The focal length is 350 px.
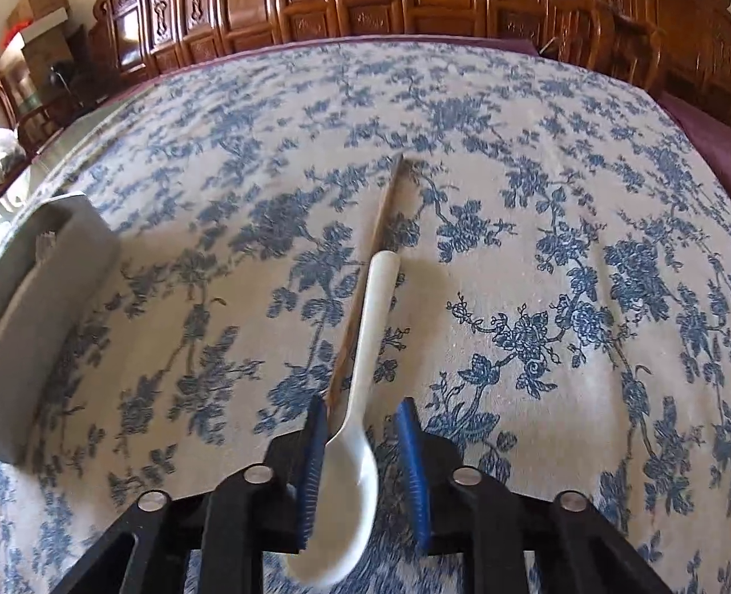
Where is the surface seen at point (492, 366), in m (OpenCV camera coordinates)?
(0.056, 0.030, 0.146)

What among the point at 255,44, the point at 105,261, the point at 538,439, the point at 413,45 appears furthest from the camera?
the point at 255,44

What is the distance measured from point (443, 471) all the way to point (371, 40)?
3.767 feet

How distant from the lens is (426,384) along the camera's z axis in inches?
5.71

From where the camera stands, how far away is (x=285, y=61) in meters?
0.46

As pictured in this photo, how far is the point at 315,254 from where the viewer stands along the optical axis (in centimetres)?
19.6

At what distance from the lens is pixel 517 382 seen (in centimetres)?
14.0

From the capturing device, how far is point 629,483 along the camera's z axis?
104mm

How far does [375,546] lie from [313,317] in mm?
109

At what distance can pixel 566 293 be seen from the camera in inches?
6.45

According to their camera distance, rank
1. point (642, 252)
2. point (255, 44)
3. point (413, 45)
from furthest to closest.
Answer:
point (255, 44) > point (413, 45) > point (642, 252)

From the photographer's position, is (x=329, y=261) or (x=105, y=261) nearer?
(x=329, y=261)

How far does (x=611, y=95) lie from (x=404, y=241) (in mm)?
426

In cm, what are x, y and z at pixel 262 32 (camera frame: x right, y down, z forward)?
(-37.3, -99.3, 99.2)

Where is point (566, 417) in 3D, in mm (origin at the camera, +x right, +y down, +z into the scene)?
(87, 50, 127)

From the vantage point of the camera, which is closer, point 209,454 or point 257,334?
point 209,454

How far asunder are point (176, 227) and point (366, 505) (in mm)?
225

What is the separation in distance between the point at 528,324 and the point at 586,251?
0.225 feet

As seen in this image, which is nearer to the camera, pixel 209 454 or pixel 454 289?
pixel 209 454

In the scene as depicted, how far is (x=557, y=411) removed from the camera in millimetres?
130

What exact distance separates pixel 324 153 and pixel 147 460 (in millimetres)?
240

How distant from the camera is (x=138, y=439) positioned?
0.14 meters

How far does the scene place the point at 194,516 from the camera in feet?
0.21
